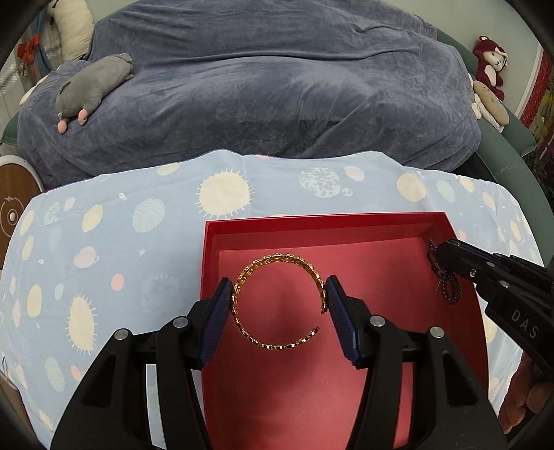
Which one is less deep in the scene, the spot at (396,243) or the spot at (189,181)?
Looks like the spot at (396,243).
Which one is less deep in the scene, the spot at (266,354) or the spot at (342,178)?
Looks like the spot at (266,354).
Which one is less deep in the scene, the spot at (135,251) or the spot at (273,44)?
Looks like the spot at (135,251).
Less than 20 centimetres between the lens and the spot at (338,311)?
yep
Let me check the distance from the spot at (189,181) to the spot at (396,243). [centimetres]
They're about 25.6 centimetres apart.
